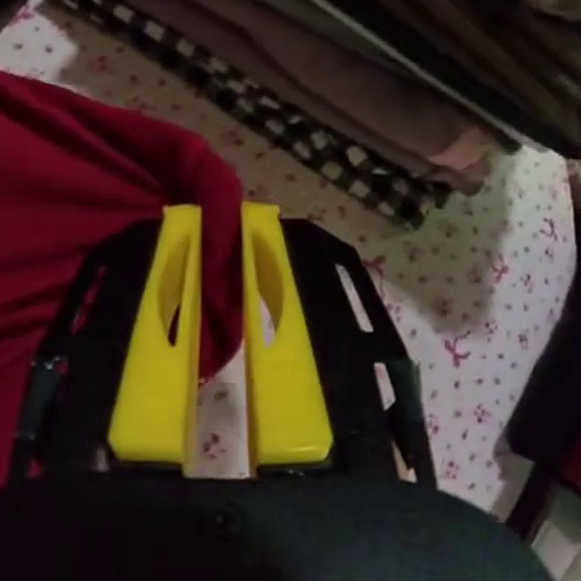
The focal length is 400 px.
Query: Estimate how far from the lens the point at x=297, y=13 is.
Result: It's 0.201 meters away.
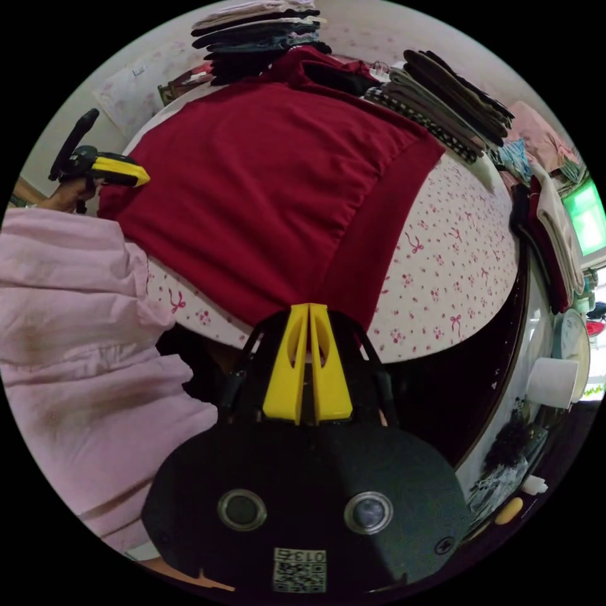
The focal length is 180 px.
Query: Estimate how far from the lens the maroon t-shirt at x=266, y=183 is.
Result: It's 0.203 meters away.
